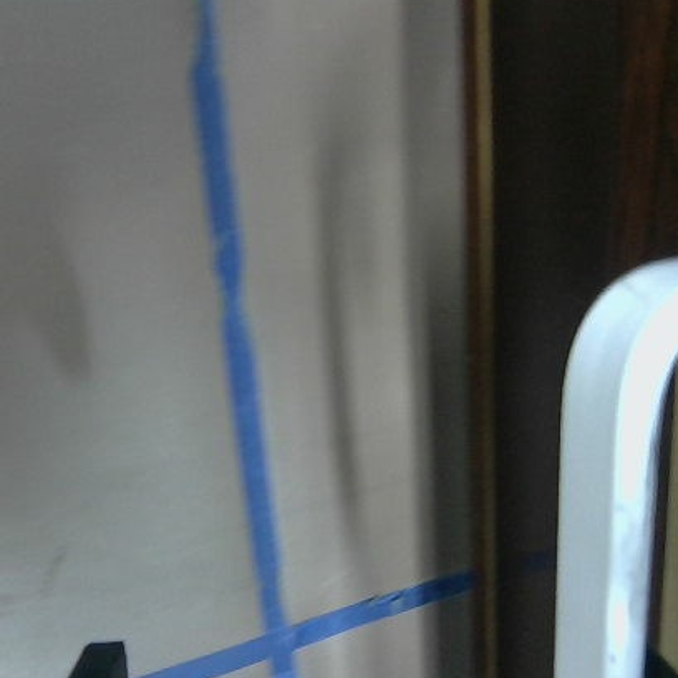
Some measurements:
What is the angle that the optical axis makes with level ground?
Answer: around 63°
